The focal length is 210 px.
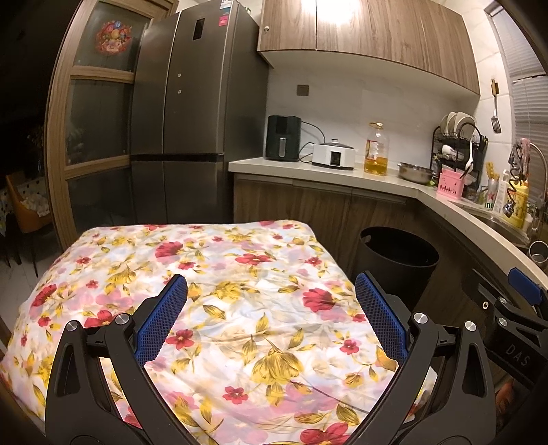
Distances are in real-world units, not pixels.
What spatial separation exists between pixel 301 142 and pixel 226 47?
2.872 feet

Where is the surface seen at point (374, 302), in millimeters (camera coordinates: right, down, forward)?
(49, 40, 85)

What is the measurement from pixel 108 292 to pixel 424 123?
189.0 centimetres

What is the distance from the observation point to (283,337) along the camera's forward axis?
283 mm

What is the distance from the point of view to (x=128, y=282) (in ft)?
1.074

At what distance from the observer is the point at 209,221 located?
107.5cm

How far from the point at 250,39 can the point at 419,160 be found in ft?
4.696

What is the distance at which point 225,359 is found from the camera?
0.768ft

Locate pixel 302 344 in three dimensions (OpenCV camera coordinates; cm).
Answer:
(4.7, 19.2, 27.3)

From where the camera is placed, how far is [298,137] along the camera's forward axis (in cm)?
130.4

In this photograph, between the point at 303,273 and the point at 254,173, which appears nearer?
the point at 303,273

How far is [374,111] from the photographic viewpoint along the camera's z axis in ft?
4.064

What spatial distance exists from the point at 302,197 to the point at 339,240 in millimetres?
294

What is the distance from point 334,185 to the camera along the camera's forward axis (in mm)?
968

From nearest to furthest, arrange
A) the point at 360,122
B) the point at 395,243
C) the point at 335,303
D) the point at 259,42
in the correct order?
the point at 335,303, the point at 395,243, the point at 259,42, the point at 360,122

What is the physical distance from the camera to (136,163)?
110.5cm

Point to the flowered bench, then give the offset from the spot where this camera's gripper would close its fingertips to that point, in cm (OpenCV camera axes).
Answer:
[219,274], offset (-10.5, 8.0, 27.4)

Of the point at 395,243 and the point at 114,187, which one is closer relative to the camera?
the point at 395,243
